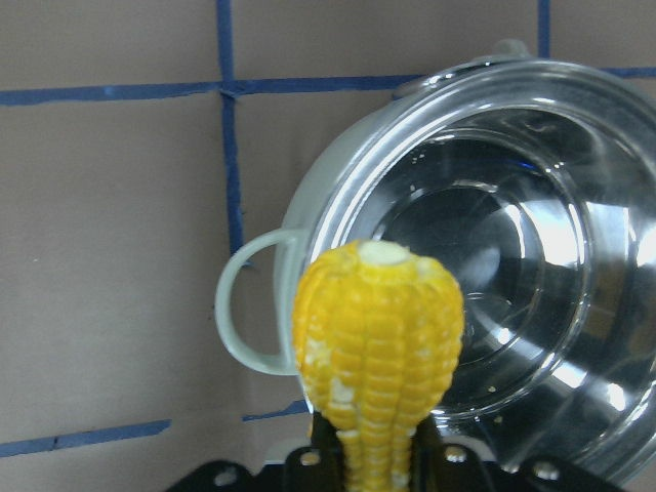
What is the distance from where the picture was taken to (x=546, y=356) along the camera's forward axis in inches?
13.51

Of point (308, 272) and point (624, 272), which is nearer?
point (308, 272)

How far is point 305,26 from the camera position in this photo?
33.4cm

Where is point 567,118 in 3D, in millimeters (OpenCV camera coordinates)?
(126, -69, 253)

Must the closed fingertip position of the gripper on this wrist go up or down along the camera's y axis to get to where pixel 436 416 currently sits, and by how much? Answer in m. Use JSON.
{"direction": "down", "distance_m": 0.062}

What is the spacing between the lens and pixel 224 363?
35.1cm

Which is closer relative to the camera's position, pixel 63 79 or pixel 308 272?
pixel 308 272

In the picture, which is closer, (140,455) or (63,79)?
(63,79)

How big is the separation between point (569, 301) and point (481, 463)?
0.891 ft

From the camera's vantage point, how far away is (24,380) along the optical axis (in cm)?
32.9

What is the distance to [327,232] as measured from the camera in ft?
0.716

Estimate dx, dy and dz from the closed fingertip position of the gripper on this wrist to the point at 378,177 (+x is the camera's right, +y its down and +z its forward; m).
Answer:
(0.010, -0.090, 0.060)

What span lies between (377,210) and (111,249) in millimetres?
185

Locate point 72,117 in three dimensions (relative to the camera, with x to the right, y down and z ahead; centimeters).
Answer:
(-17.2, -8.7, 31.6)

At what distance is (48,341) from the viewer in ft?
1.078

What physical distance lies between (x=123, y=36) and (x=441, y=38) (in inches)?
8.75

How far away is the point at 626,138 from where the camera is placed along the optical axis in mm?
252

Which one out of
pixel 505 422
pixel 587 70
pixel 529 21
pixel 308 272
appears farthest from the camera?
pixel 529 21

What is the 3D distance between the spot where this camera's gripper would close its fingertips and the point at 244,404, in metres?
0.219

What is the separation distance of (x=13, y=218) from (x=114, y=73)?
0.388 ft

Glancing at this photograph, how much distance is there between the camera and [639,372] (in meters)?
0.288

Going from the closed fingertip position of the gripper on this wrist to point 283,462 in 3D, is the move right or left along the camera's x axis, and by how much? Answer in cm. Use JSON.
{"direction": "left", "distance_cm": 2.4}

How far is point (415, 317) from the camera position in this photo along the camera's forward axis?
124mm

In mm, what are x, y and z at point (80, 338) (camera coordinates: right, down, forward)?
(-175, 63, 332)

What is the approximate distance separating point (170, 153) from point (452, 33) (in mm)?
222

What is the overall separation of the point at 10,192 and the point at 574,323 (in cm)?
39.7

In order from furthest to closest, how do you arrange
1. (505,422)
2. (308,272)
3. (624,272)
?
(505,422), (624,272), (308,272)
